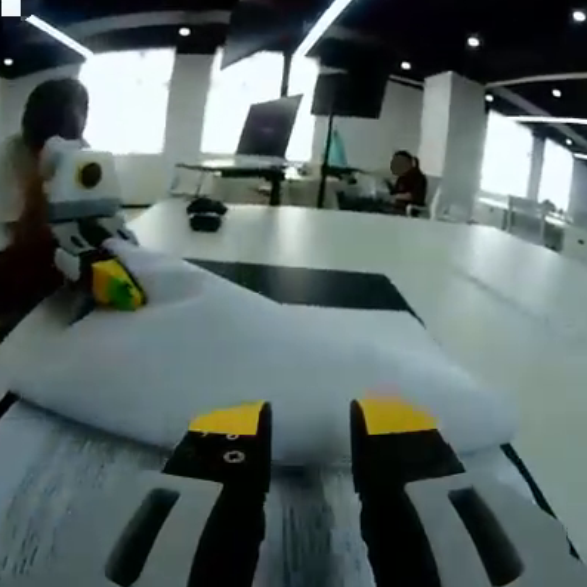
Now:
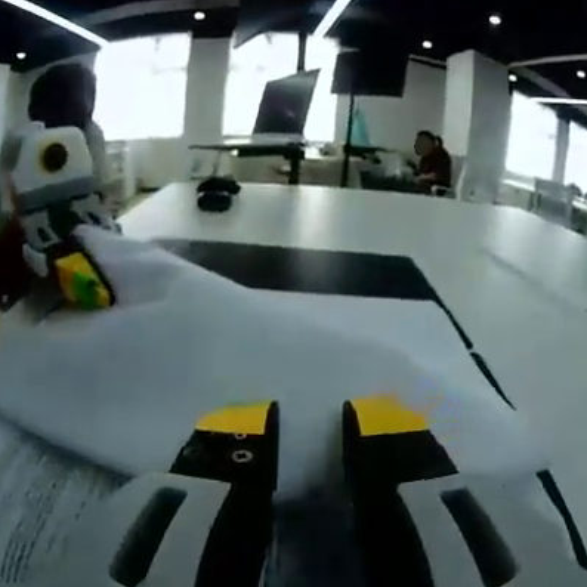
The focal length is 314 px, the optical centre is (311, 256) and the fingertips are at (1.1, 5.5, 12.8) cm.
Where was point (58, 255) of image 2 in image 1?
[94, 259]
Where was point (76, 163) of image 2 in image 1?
[109, 182]
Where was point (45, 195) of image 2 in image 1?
[78, 208]
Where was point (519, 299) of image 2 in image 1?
[488, 311]
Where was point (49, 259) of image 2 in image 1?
[84, 263]
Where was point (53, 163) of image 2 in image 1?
[89, 180]
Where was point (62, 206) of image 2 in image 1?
[91, 220]
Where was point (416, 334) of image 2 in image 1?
[395, 339]
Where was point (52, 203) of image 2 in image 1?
[83, 216]
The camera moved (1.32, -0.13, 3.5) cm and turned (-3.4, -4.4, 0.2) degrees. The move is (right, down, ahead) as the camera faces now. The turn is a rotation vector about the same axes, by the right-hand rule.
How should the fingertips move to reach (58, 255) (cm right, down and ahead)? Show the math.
In image 1: (94, 259)
Lens distortion: too large to triangulate
Depth by eye ≈ 16.1 cm
Right of the camera ≈ -17.1 cm
Down from the camera ≈ -0.1 cm
Offset = (right, down, depth) - fingertips = (-17.1, -0.1, 16.1) - (1.1, 5.5, 12.8) = (-18.2, -5.6, 3.3) cm
Is that point where the fingertips would close? no
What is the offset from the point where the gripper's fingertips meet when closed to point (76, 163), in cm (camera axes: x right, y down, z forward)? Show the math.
In image 1: (109, 182)
Lens distortion: too large to triangulate
Depth by eye ≈ 19.7 cm
Right of the camera ≈ -19.5 cm
Down from the camera ≈ -7.7 cm
Offset = (right, down, depth) - fingertips = (-19.5, -7.7, 19.7) - (1.1, 5.5, 12.8) = (-20.6, -13.2, 6.9) cm
Is that point where the fingertips would close? no
